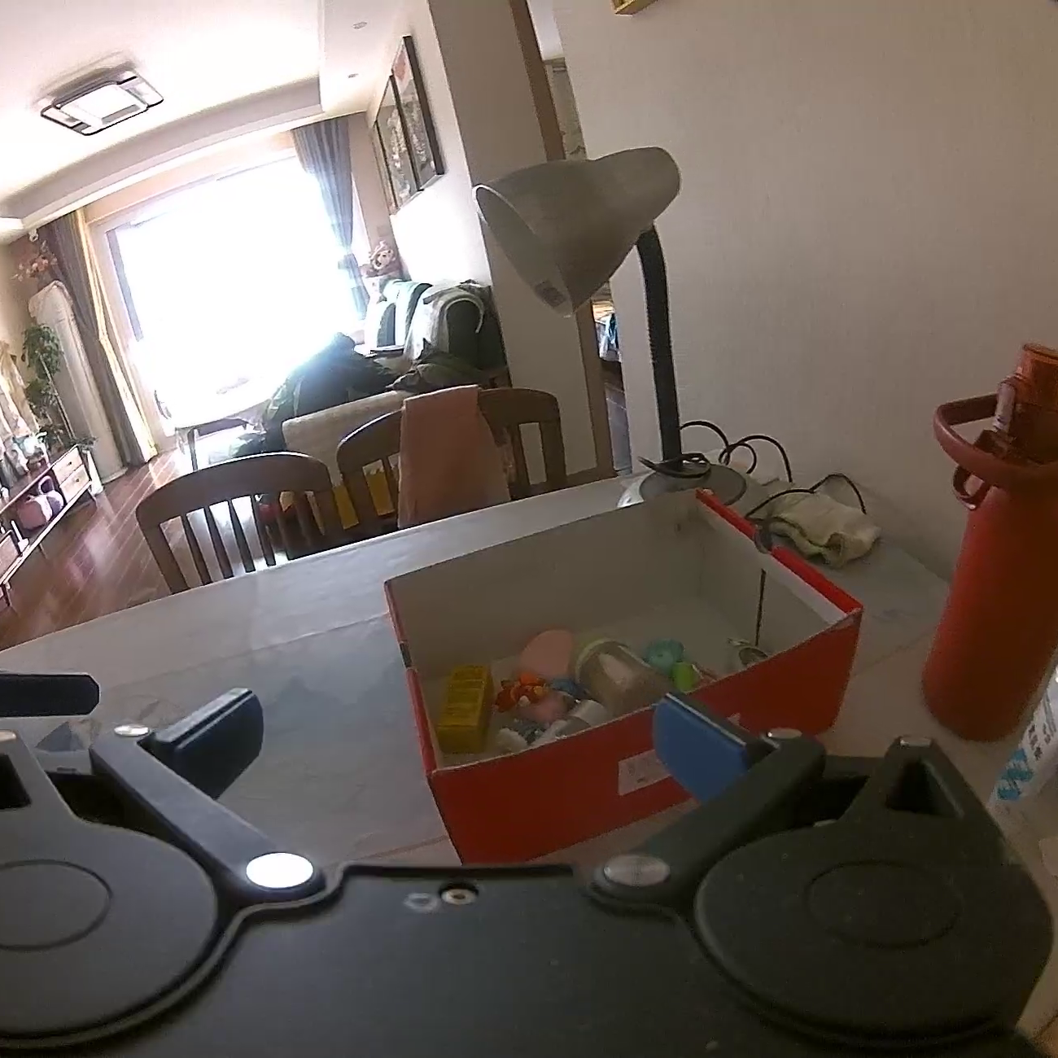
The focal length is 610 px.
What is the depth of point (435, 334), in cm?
208.3
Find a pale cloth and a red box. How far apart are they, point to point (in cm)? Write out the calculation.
Pale cloth: at (453, 472), depth ≈ 119.4 cm
Red box: at (670, 567), depth ≈ 52.9 cm
Offset across the image ≈ 26.6 cm
Depth offset = 119.4 - 52.9 = 66.5 cm
Distance = √(offset across the image² + depth offset²) = √(26.6² + 66.5²) = 71.6 cm
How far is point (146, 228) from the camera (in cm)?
389.2
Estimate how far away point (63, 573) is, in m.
3.114
